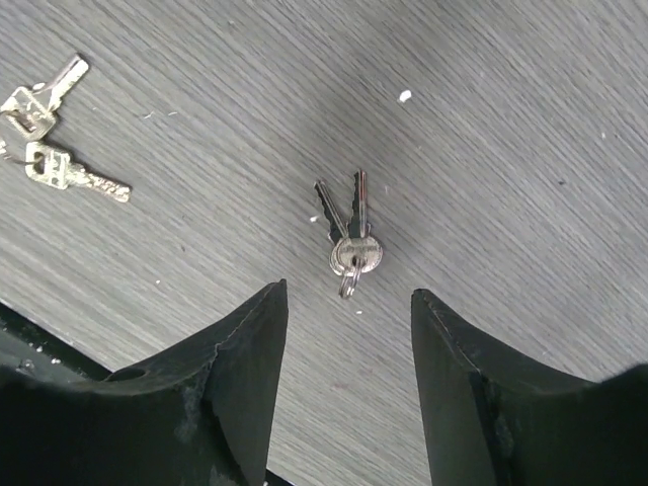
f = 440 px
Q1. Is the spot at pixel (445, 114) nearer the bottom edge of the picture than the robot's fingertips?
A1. no

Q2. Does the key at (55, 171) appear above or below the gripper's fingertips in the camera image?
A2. above

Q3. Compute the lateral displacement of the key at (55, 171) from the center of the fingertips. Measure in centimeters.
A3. 11.9 to the left

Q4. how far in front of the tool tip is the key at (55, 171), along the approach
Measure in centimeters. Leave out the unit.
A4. 5.3

